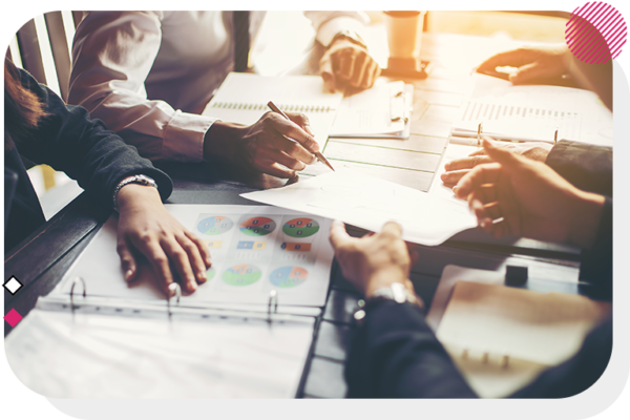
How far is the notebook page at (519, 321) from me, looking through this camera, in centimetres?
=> 60.6 centimetres.
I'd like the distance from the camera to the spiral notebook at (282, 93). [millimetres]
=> 1012 millimetres.
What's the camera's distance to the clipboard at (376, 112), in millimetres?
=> 963 millimetres.
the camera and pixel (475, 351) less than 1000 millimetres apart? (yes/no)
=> Yes.
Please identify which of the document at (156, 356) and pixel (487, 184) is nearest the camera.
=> The document at (156, 356).
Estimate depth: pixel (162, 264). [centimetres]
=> 66.0 centimetres.
